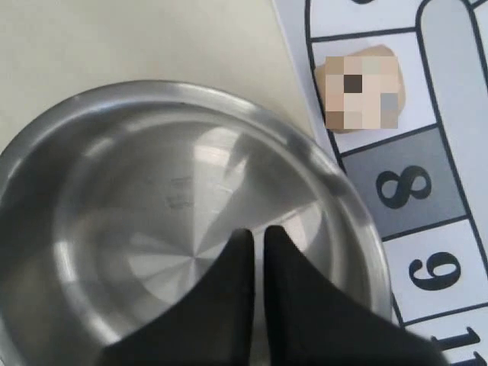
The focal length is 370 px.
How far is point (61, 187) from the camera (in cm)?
19.1
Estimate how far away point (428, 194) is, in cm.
17.8
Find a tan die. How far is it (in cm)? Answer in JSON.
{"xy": [361, 88], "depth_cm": 14.6}
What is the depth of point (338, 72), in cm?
14.7
